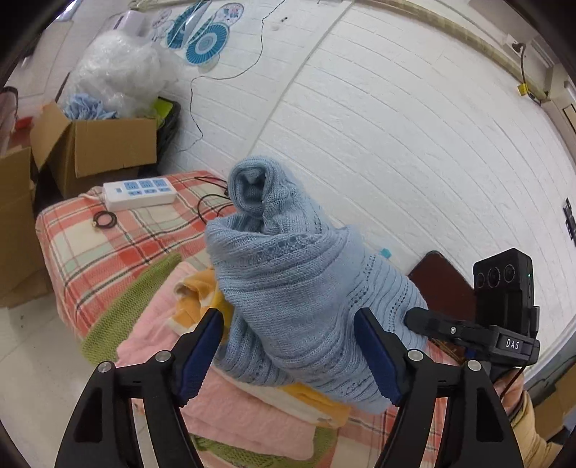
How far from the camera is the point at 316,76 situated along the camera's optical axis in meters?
0.462

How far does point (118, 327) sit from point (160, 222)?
0.240 meters

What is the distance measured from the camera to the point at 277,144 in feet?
1.897

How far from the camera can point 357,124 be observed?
495 millimetres

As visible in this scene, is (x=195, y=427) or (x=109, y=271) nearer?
(x=195, y=427)

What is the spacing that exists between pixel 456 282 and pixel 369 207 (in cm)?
36.7

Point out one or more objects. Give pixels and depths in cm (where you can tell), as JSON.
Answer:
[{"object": "white brick wall", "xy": [396, 144], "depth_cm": 48.6}, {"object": "white power strip", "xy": [140, 189], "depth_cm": 38.7}, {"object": "cardboard box", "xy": [108, 144]}, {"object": "green knit", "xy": [133, 288], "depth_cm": 26.3}, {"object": "light blue knit sweater", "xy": [295, 274]}, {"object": "red plaid cloth", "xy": [108, 245], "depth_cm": 28.8}]

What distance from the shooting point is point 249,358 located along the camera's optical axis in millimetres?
106

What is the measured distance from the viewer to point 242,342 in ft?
0.346

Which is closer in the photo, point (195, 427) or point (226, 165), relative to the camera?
point (195, 427)

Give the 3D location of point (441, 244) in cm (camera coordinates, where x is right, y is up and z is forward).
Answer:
(45.6, 2.1, 54.6)

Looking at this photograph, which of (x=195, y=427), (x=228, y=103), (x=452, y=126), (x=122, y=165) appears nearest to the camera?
(x=195, y=427)

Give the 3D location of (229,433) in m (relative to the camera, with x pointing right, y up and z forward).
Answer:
(-0.049, -0.152, 0.135)

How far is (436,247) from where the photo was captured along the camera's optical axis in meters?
0.557

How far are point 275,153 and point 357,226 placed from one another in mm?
311

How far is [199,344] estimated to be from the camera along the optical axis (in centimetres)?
7.8

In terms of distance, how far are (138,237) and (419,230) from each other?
68.5 centimetres

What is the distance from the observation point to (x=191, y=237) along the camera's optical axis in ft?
1.322
